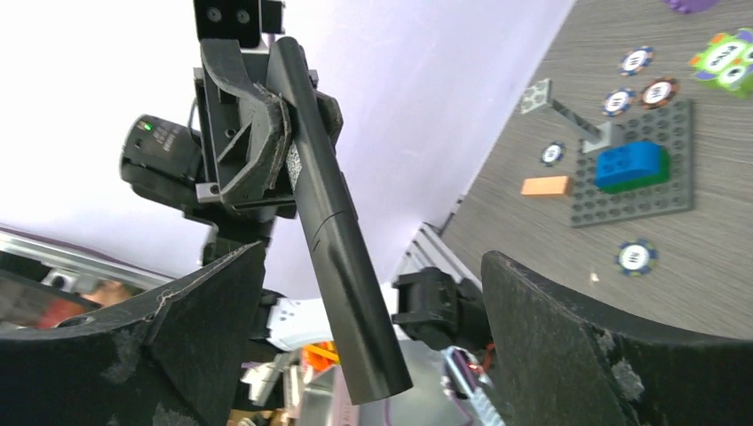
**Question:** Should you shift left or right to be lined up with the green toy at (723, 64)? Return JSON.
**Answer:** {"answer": "right"}

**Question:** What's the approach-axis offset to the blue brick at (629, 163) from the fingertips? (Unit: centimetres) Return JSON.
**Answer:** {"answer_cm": 20.3}

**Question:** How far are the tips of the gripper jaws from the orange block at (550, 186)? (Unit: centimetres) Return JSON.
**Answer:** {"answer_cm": 43.9}

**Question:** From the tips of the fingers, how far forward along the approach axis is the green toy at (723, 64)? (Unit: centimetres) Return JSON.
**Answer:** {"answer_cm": 26.8}

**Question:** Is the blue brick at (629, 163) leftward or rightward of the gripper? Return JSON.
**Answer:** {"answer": "right"}

